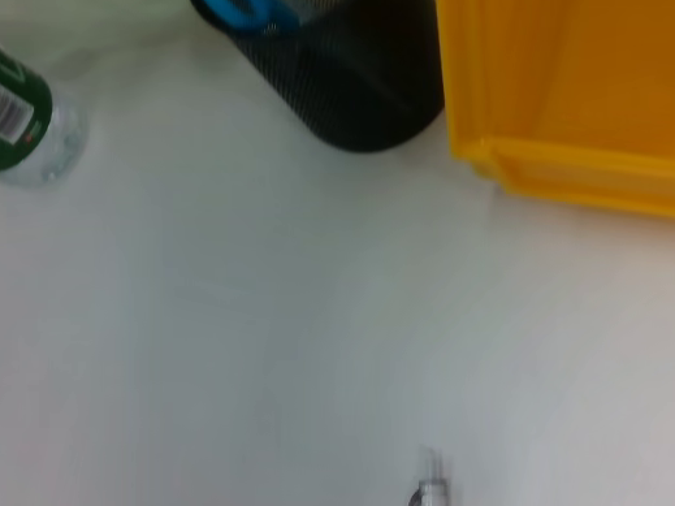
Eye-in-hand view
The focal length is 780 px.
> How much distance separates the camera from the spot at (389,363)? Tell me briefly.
About 33.3 centimetres.
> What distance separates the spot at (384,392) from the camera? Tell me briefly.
Around 33.0 centimetres.
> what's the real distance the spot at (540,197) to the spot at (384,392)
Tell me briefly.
It's about 10.3 centimetres.
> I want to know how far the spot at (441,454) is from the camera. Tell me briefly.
Somewhere near 31.3 centimetres.
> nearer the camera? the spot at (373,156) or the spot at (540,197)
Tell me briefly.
Pretty sure it's the spot at (540,197).
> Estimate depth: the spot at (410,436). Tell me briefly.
About 32.0 centimetres.
